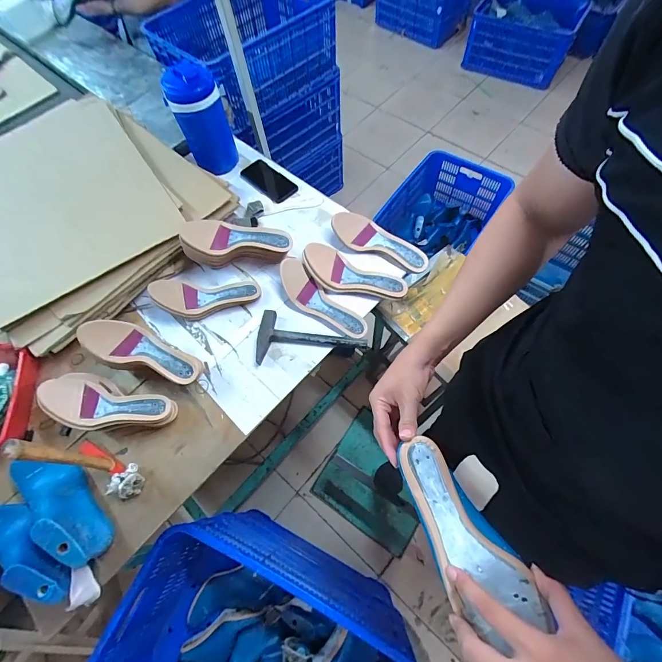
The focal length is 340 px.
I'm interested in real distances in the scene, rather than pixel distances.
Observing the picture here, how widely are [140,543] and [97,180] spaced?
40.95 inches

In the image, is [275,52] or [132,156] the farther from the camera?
[275,52]

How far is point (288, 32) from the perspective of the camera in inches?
47.10

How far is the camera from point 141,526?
2.036 ft

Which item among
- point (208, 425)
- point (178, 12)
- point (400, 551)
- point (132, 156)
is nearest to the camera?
point (208, 425)

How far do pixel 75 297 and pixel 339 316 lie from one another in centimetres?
58.6

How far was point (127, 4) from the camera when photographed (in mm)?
1760

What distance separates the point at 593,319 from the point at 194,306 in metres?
0.732

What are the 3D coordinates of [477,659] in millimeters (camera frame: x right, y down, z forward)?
(125, 280, 291)

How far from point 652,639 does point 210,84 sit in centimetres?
171.8

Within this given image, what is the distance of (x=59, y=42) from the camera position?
1.481 metres

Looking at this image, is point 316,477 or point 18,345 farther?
point 316,477

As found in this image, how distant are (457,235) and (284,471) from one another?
4.477 feet

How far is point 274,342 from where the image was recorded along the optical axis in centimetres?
74.6

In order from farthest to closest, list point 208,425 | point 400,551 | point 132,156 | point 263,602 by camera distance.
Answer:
point 400,551 → point 132,156 → point 263,602 → point 208,425

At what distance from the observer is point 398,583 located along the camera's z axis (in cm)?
120.5

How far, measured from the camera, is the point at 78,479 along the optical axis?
0.649 metres

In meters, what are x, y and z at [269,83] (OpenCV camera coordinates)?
(-0.234, -0.941, 1.297)

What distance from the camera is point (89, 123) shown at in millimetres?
980

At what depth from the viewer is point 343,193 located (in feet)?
6.503

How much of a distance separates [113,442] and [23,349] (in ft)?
0.959

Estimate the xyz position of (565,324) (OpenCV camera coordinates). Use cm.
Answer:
(22.6, -0.6, 32.9)

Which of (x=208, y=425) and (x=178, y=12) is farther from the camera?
(x=178, y=12)
